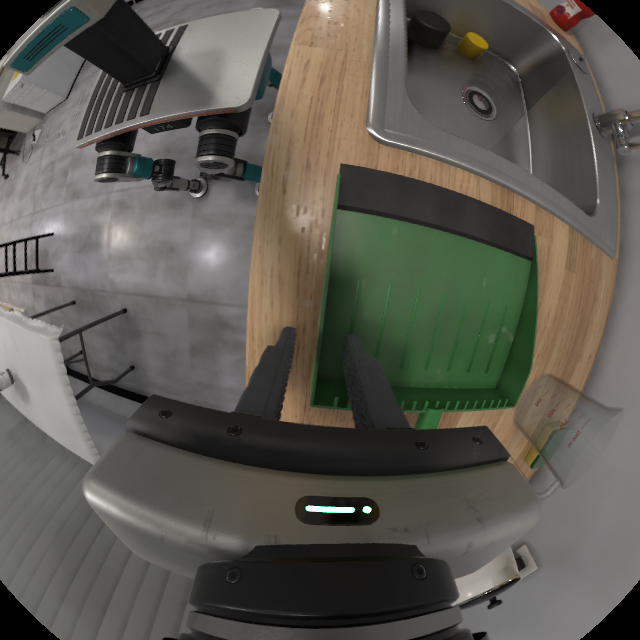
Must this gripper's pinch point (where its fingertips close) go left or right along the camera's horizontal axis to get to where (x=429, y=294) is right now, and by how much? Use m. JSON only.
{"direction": "right", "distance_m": 0.108}

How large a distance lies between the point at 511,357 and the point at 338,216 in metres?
0.262

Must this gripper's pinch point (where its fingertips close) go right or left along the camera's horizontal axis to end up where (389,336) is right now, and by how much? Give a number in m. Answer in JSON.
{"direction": "right", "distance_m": 0.069}

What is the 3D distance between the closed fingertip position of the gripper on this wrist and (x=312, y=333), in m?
0.034

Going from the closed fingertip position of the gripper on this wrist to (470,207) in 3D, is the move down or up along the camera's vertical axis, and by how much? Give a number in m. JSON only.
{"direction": "up", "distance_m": 0.134}

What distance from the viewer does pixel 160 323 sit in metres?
1.180

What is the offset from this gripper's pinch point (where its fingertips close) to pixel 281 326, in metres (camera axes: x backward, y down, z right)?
(-0.031, -0.014, -0.037)

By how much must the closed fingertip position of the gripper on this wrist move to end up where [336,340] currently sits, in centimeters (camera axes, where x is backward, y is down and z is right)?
(-3.2, 0.0, 1.6)

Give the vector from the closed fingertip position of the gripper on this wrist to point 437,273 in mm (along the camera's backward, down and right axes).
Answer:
(-13, -65, 115)

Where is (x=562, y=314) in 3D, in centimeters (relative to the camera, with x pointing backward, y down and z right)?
(-23.8, -0.8, 35.2)

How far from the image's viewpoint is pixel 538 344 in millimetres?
250

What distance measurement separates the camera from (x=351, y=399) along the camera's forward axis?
146mm

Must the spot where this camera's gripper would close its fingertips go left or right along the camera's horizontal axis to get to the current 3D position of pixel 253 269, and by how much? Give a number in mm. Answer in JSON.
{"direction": "left", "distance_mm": 61}

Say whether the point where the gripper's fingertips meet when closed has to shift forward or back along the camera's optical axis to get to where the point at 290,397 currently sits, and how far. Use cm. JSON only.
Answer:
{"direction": "forward", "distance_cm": 5.3}

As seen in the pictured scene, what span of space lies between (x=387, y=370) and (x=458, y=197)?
0.637ft

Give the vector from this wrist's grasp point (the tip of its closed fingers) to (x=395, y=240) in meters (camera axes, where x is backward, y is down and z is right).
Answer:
(-0.004, -0.093, 0.069)

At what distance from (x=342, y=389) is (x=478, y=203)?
0.789 feet

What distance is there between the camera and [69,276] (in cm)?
107.7

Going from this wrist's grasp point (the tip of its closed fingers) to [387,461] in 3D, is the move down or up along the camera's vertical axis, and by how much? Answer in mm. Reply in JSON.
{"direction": "down", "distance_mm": 20}

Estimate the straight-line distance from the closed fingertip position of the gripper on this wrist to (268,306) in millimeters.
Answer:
64
